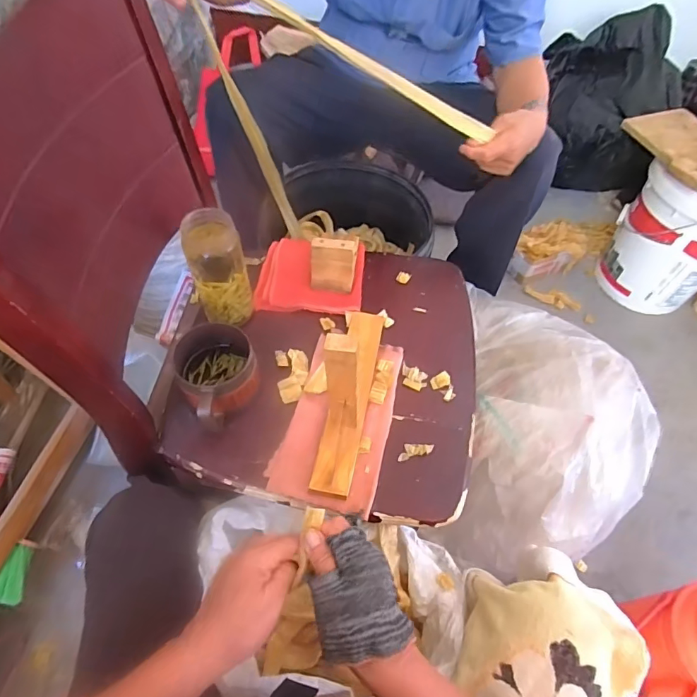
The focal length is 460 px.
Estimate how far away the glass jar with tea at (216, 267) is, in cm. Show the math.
Endpoints: (200, 208), (238, 326)
Real size ≈ 16.2 cm
Size in pixels = √((238 − 200)² + (326 − 208)²) = 124 px
Distance = focal length × real size ÷ size in pixels = 460 × 16.2 ÷ 124 = 60.1 cm
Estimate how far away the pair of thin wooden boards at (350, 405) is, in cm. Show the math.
Endpoints: (357, 313), (324, 493)
Real size ≈ 21.0 cm
Size in pixels = √((357 − 324)² + (493 − 313)²) = 183 px
Distance = focal length × real size ÷ size in pixels = 460 × 21.0 ÷ 183 = 52.8 cm
